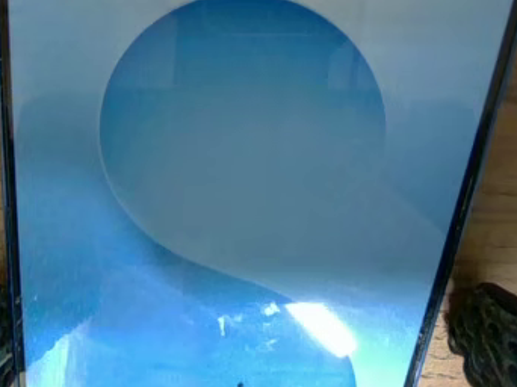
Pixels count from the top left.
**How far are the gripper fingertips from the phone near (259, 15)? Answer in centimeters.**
5.7 centimeters.

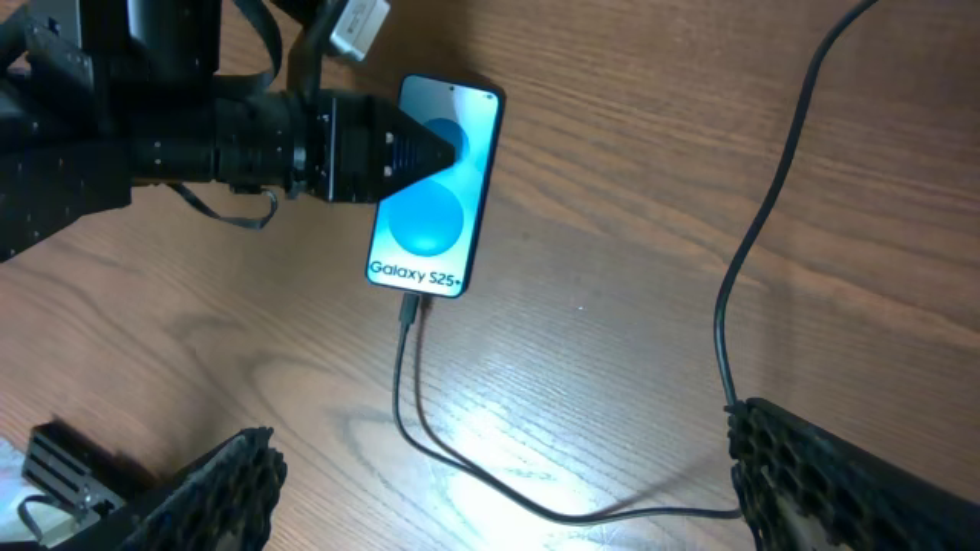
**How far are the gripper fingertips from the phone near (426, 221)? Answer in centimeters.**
28.9 centimeters.

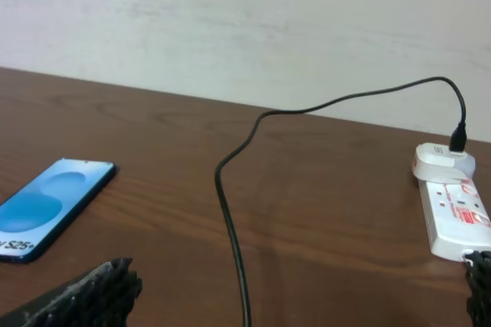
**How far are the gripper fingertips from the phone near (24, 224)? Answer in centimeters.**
34.2 centimeters.

